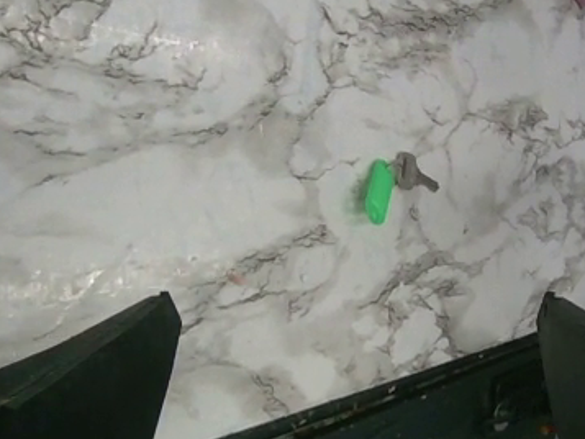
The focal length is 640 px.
Can you tell how far the point at x=28, y=282 is from the camera? No need to be exact. Write numbers in words.

Twenty-nine centimetres.

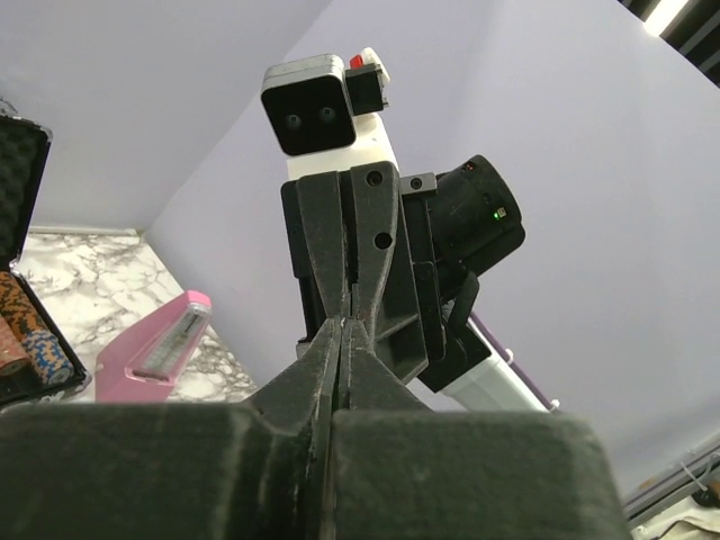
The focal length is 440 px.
Can you tell how far the point at x=26, y=37 is from the camera? No need to be exact. Write numbers in words.

Fifty-four centimetres.

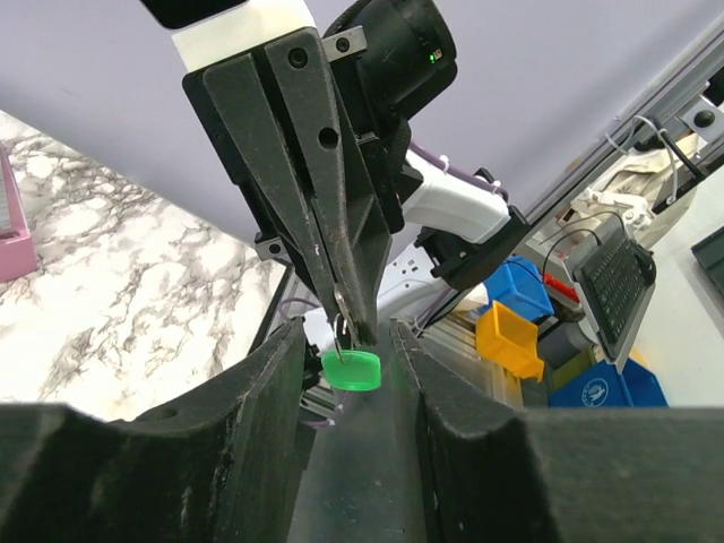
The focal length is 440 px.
Can you tell how far the point at x=225, y=127 is from the camera? No need to be exact. Write numbers in words.

Nineteen centimetres.

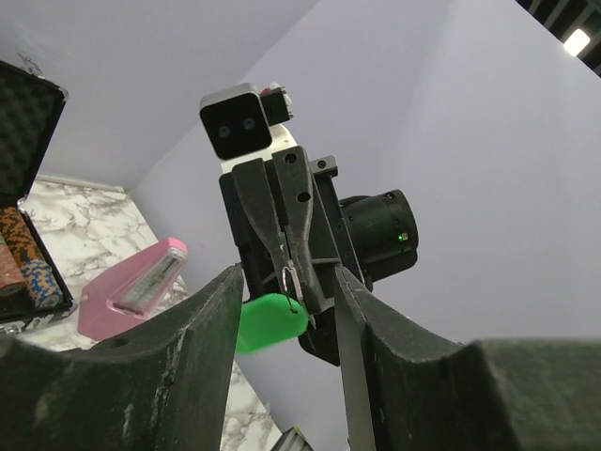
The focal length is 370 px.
Can you tell how far the point at x=248, y=384 is from the camera? No need to be exact. Write numbers in words.

Eighty-four centimetres.

